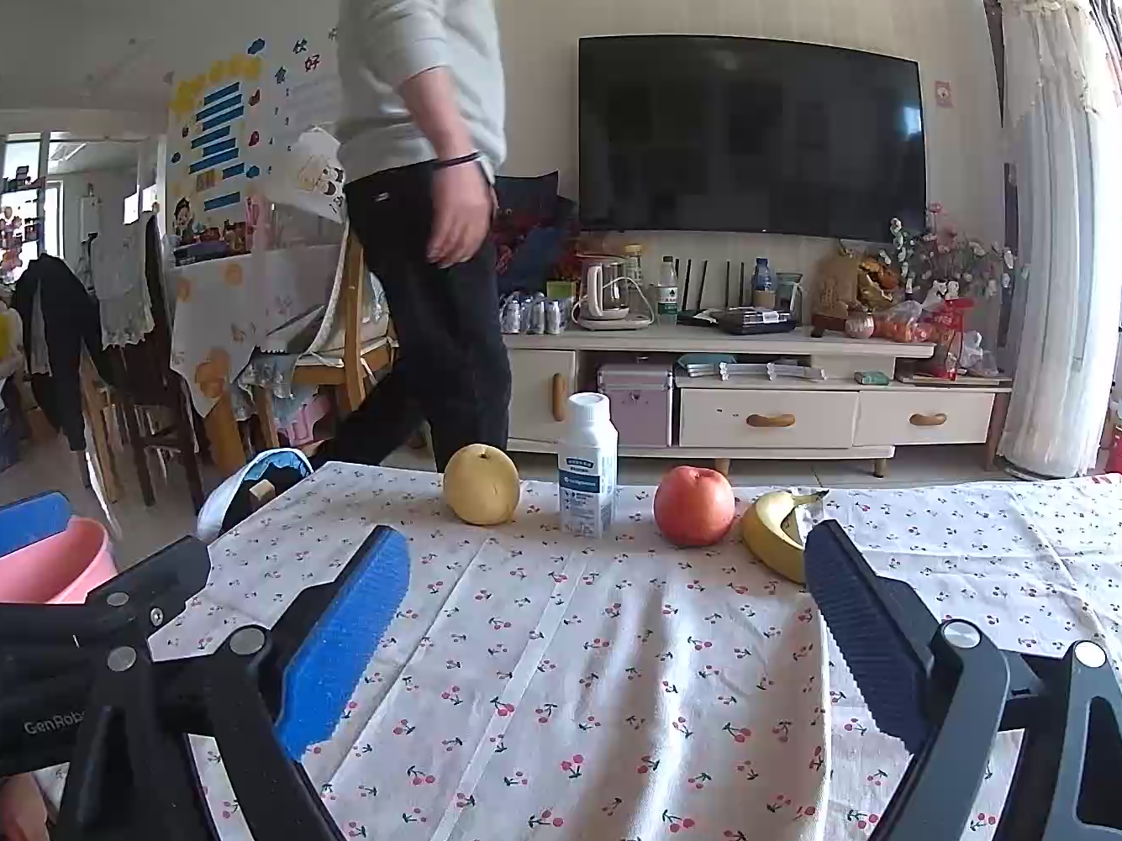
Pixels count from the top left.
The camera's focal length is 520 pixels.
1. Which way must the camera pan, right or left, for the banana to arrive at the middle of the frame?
Right.
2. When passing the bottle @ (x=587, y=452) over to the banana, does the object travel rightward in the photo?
Yes.
